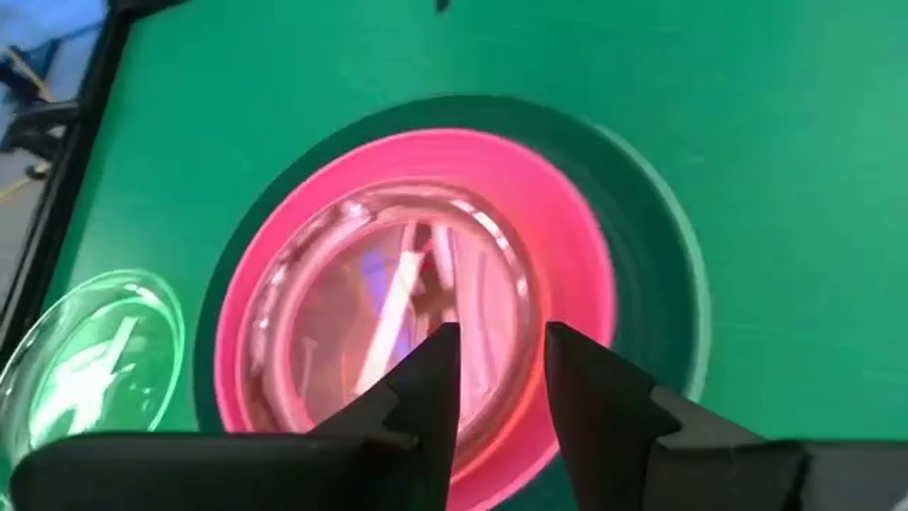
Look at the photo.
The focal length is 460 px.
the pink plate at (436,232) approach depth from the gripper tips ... 133 mm.
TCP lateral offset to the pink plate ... 22 mm left.
